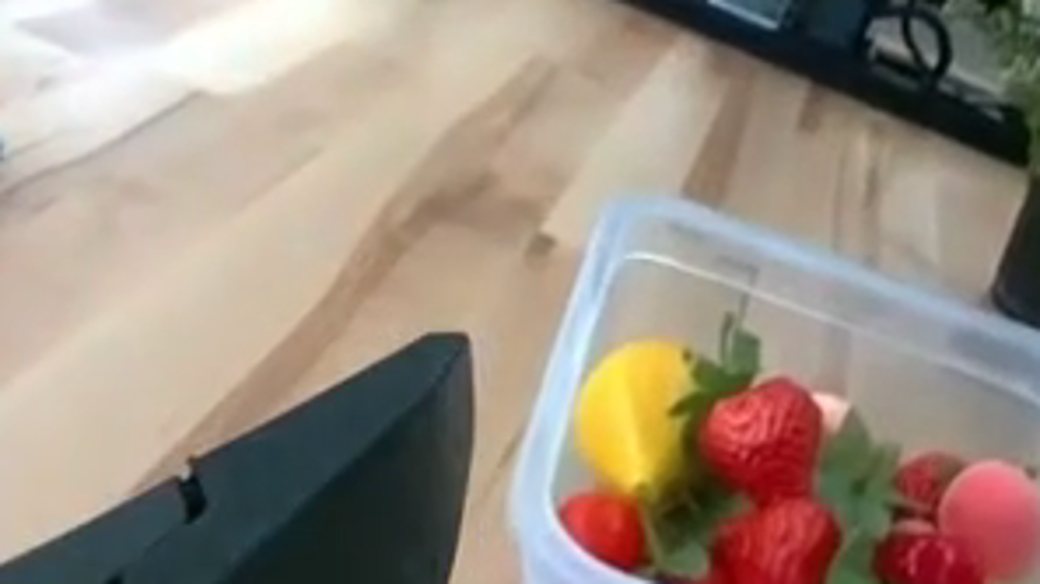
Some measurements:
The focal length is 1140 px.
- The tupperware is how far from the camera?
- 368 millimetres
- Give me the width of the red strawberry located at 754,442, please.
- 31 millimetres
- The tupperware located at 971,386 and the lemon located at 628,431: distance?
- 124 millimetres
